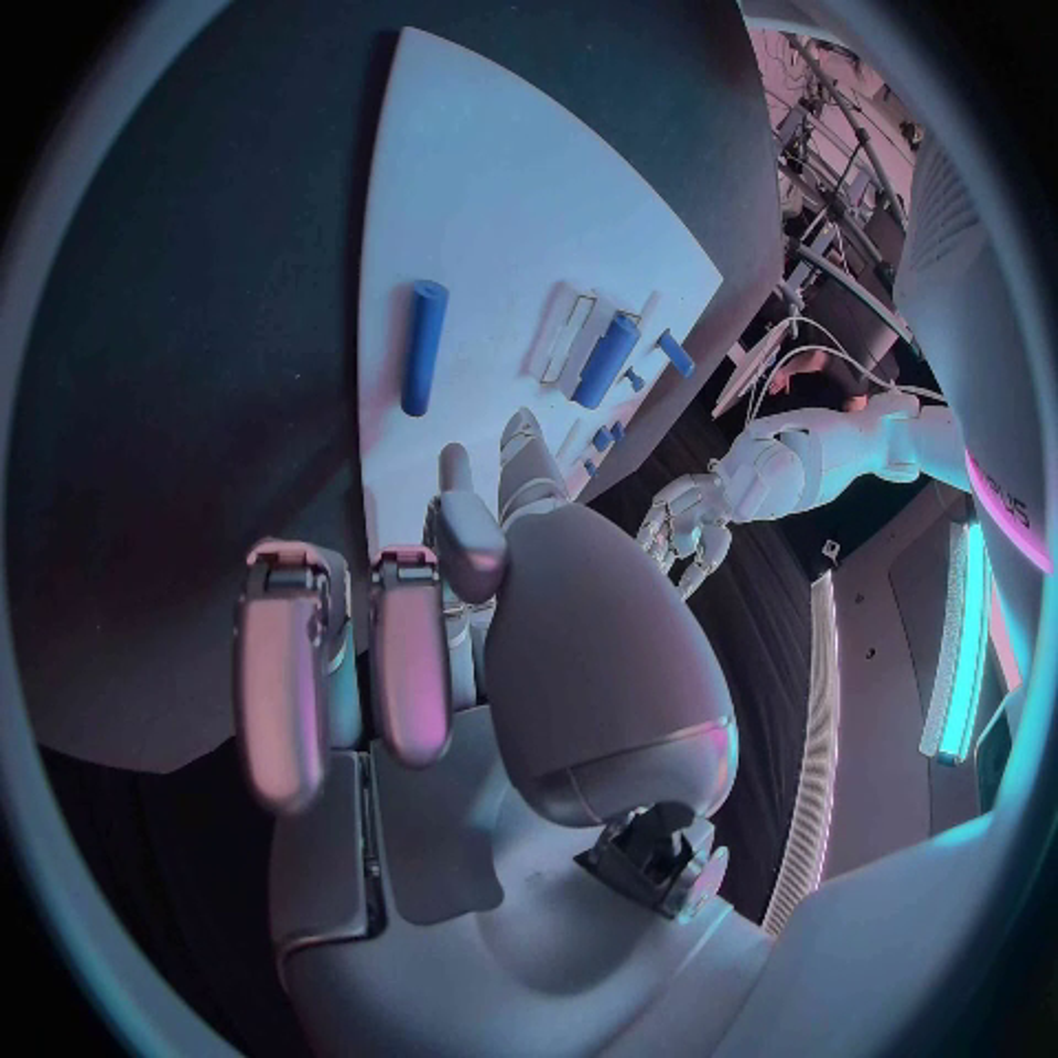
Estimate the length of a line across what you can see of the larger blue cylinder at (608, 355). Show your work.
Actual size ≈ 6.4 cm
Opposite edges: (579, 404), (633, 315)
Size in the image = √((633 - 579)² + (404 - 315)²) = 104 px
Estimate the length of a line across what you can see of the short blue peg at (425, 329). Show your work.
Actual size ≈ 4.9 cm
Opposite edges: (413, 415), (432, 280)
Size in the image = √((432 - 413)² + (415 - 280)²) = 136 px
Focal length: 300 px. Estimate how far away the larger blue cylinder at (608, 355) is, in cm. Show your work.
Distance from the camera = focal length × actual size / size in the image = 300 × 6.4 / 104 = 18.5 cm
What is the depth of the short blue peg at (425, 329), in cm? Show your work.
Distance from the camera = focal length × actual size / size in the image = 300 × 4.9 / 136 = 10.8 cm
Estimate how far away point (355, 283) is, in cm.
8.5
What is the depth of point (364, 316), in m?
0.093
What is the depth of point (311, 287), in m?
0.075
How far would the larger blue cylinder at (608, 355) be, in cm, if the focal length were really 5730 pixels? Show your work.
Distance from the camera = focal length × actual size / size in the image = 5730 × 6.4 / 104 = 352.6 cm
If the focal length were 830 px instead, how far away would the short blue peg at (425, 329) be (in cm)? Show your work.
Distance from the camera = focal length × actual size / size in the image = 830 × 4.9 / 136 = 29.9 cm
